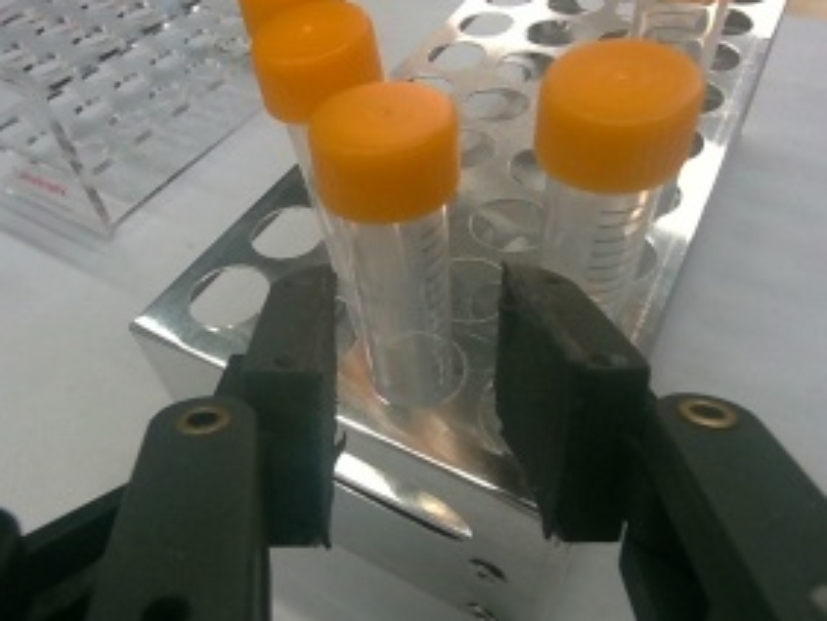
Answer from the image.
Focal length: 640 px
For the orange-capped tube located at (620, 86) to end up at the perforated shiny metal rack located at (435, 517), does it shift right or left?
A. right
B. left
B
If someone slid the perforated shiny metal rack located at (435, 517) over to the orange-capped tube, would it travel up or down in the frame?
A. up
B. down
A
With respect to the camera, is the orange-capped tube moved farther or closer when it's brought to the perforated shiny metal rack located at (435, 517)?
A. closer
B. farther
B
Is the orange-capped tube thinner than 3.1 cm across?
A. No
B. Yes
B
